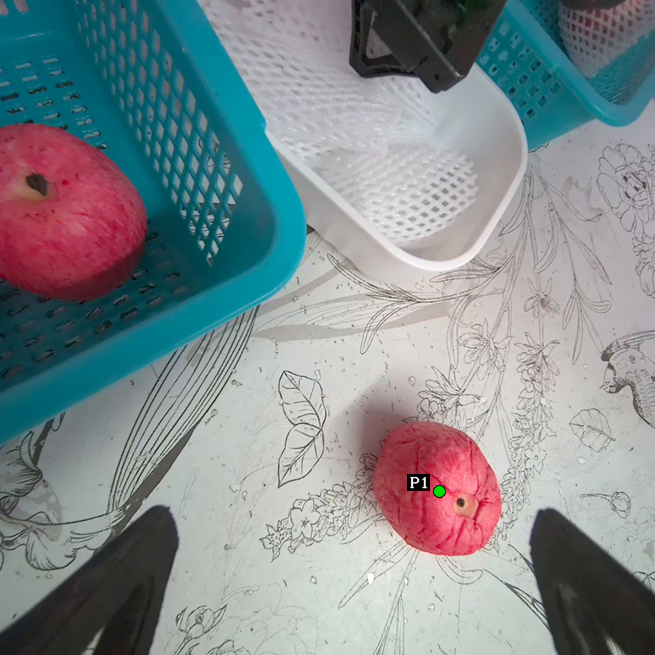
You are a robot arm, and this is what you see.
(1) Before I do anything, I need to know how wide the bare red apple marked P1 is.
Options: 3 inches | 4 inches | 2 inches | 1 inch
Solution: 3 inches
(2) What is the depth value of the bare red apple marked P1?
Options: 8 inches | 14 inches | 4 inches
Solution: 8 inches
